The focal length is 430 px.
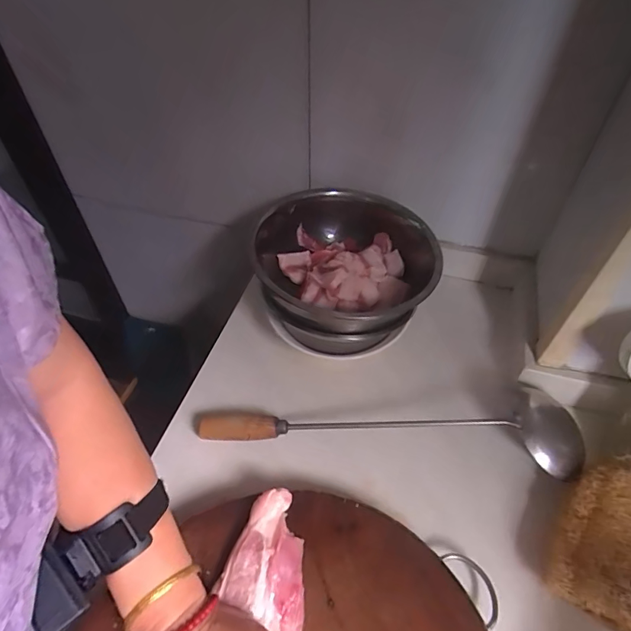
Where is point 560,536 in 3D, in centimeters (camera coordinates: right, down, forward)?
(22.7, 20.5, 40.1)

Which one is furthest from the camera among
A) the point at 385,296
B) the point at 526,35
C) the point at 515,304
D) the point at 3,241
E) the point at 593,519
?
the point at 515,304

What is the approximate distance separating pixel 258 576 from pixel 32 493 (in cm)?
22.0

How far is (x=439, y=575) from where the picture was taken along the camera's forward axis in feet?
1.236

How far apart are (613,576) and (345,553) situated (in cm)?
22.9

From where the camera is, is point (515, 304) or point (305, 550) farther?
point (515, 304)

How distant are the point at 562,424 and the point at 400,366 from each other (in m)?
0.192

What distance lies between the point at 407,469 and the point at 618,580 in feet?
0.640

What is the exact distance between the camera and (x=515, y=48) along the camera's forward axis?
63.0 centimetres

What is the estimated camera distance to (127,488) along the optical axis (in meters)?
0.313

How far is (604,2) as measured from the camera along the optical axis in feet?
1.664

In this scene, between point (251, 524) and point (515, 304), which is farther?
point (515, 304)

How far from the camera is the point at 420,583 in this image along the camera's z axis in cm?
37.0

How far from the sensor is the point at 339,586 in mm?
369

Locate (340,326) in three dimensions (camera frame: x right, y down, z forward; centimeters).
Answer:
(2.7, 1.2, 47.1)

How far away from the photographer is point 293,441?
1.567ft

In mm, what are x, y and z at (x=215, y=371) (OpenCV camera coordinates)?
(-130, 73, 560)

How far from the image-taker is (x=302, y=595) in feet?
1.173

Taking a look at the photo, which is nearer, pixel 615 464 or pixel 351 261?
pixel 615 464

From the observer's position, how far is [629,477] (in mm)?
413

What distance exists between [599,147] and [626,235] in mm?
220

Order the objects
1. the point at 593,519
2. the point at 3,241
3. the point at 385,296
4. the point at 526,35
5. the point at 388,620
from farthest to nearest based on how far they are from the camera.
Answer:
the point at 526,35, the point at 385,296, the point at 593,519, the point at 388,620, the point at 3,241

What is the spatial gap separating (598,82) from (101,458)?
0.874 metres
